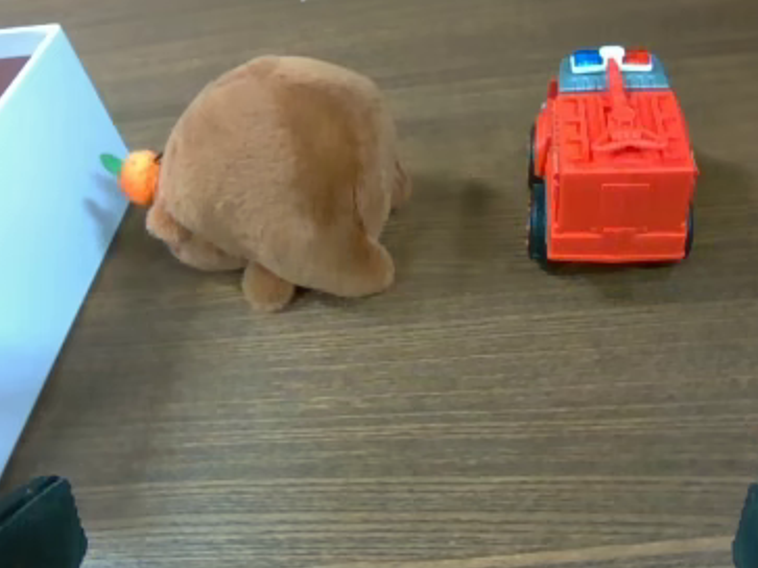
Q1. If someone accidentally deleted half the image and the truck vanished, which half went, right or left?
(A) right
(B) left
A1. A

Q2. From the camera's perspective, should a hand pushing the brown plush sideways away from the gripper start on its right or left side?
(A) right
(B) left
A2. A

Q3. To get the truck sliding away from the brown plush, which side of it do I hit, right or left, camera view?
(A) right
(B) left
A3. B

